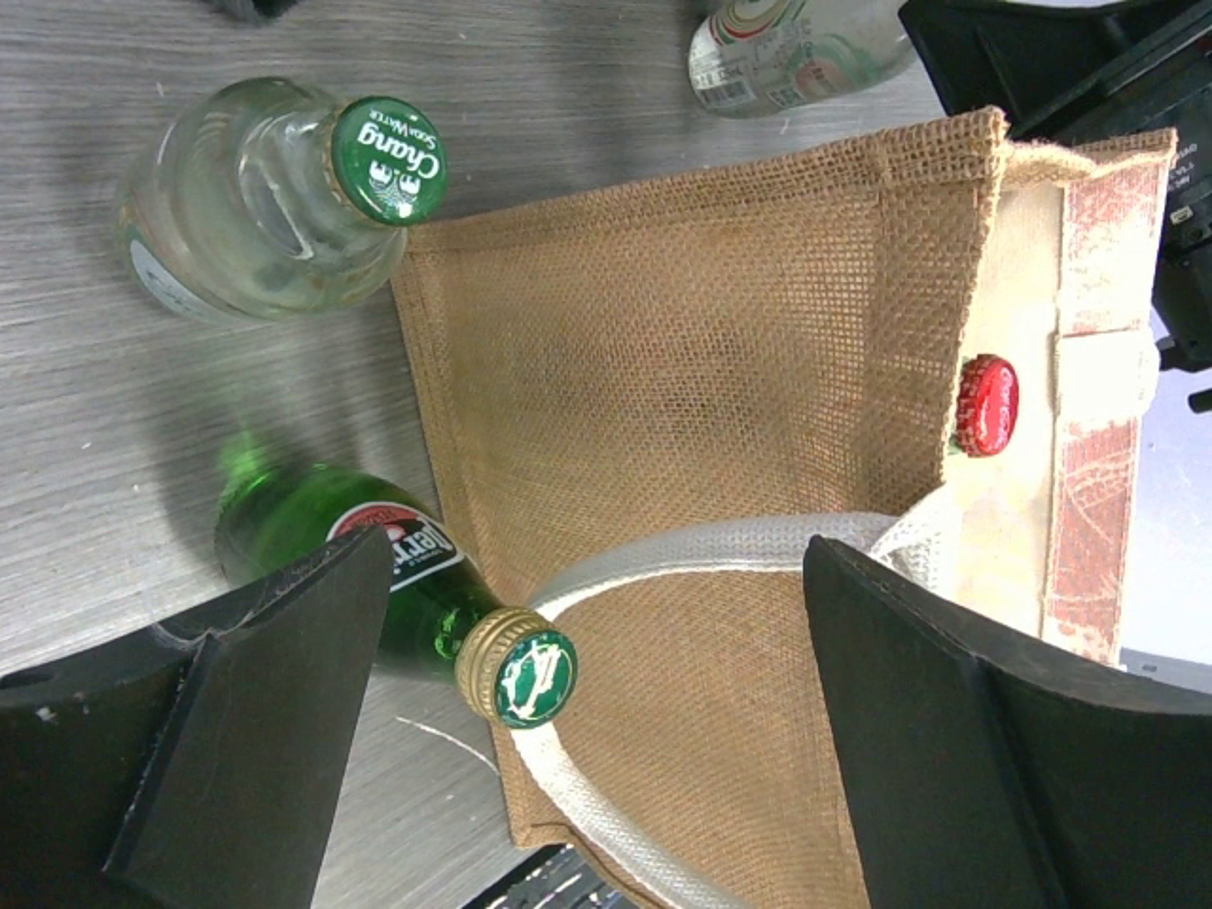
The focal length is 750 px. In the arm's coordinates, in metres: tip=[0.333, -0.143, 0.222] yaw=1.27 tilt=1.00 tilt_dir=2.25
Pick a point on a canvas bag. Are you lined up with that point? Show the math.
Canvas bag: pixel (650, 358)
Spot straight below the gripper: (318, 467)
Error right in the image ~ 0.077 m
Error up in the image ~ 0.039 m
Image right, in the arm's axes = (cos(yaw), sin(yaw)) = (cos(1.27), sin(1.27)) = (0.296, 0.955)
Image up, in the arm's axes = (-sin(yaw), cos(yaw)) = (-0.955, 0.296)
Move = error right * image right + error up * image up = 0.077 * (0.296, 0.955) + 0.039 * (-0.955, 0.296) = (-0.014, 0.085) m
Target = tip + move = (0.333, -0.143) + (-0.014, 0.085) = (0.319, -0.058) m
Length of the move = sqrt((-0.014)**2 + 0.085**2) = 0.086 m
Lined up (within 0.02 m)? 0.086 >= 0.02, so no
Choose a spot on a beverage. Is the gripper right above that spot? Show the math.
Beverage: pixel (267, 209)
Spot straight below the gripper: (318, 467)
Error right in the image ~ -0.038 m
Error up in the image ~ 0.071 m
Image right, in the arm's axes = (cos(yaw), sin(yaw)) = (cos(1.27), sin(1.27)) = (0.296, 0.955)
Image up, in the arm's axes = (-sin(yaw), cos(yaw)) = (-0.955, 0.296)
Move = error right * image right + error up * image up = -0.038 * (0.296, 0.955) + 0.071 * (-0.955, 0.296) = (-0.079, -0.015) m
Target = tip + move = (0.333, -0.143) + (-0.079, -0.015) = (0.254, -0.158) m
Length of the move = sqrt((-0.079)**2 + (-0.015)**2) = 0.080 m
Lined up (within 0.02 m)? 0.080 >= 0.02, so no
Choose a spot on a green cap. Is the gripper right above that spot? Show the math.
Green cap: pixel (389, 156)
Spot straight below the gripper: (318, 467)
Error right in the image ~ -0.023 m, ignoring height (the point only appears right of the landing spot because of the viewpoint)
Error up in the image ~ 0.079 m
Image right, in the arm's axes = (cos(yaw), sin(yaw)) = (cos(1.27), sin(1.27)) = (0.296, 0.955)
Image up, in the arm's axes = (-sin(yaw), cos(yaw)) = (-0.955, 0.296)
Move = error right * image right + error up * image up = -0.023 * (0.296, 0.955) + 0.079 * (-0.955, 0.296) = (-0.082, 0.001) m
Target = tip + move = (0.333, -0.143) + (-0.082, 0.001) = (0.251, -0.142) m
Length of the move = sqrt((-0.082)**2 + 0.001**2) = 0.082 m
Lined up (within 0.02 m)? 0.082 >= 0.02, so no
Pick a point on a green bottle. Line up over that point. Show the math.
Green bottle: pixel (447, 633)
Spot straight below the gripper: (318, 467)
Error right in the image ~ -0.004 m
Error up in the image ~ -0.033 m
Image right, in the arm's axes = (cos(yaw), sin(yaw)) = (cos(1.27), sin(1.27)) = (0.296, 0.955)
Image up, in the arm's axes = (-sin(yaw), cos(yaw)) = (-0.955, 0.296)
Move = error right * image right + error up * image up = -0.004 * (0.296, 0.955) + (-0.033) * (-0.955, 0.296) = (0.030, -0.014) m
Target = tip + move = (0.333, -0.143) + (0.030, -0.014) = (0.363, -0.157) m
Length of the move = sqrt(0.030**2 + (-0.014)**2) = 0.033 m
Lined up before moving (within 0.02 m)? 0.033 >= 0.02, so no
